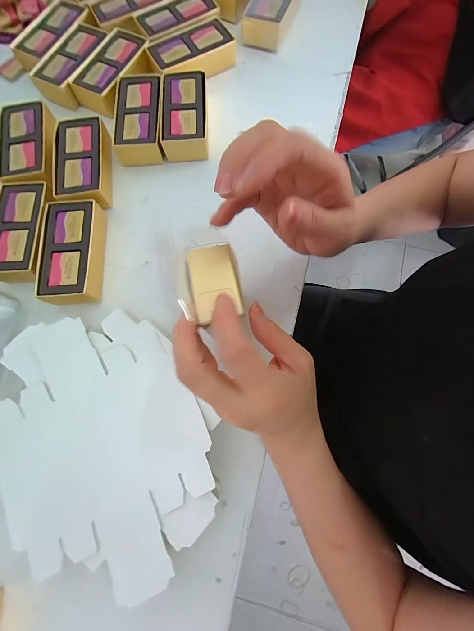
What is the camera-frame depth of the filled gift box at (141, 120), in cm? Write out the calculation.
Edge pixels: (137, 75), (139, 166)
Actual size across the view ≈ 12.1 cm
Apparent size = √((139 - 137)² + (166 - 75)²) = 91 px
Focal length ≈ 260 px
Depth = focal length · actual size / apparent size = 260 · 12.1 / 91 = 34.6 cm
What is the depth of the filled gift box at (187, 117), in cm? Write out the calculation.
Edge pixels: (181, 72), (185, 161)
Actual size across the view ≈ 12.1 cm
Apparent size = √((185 - 181)² + (161 - 72)²) = 89 px
Depth = focal length · actual size / apparent size = 260 · 12.1 / 89 = 35.3 cm
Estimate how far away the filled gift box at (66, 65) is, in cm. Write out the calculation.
Edge pixels: (83, 23), (52, 102)
Actual size across the view ≈ 12.1 cm
Apparent size = √((83 - 52)² + (102 - 23)²) = 85 px
Depth = focal length · actual size / apparent size = 260 · 12.1 / 85 = 37.0 cm
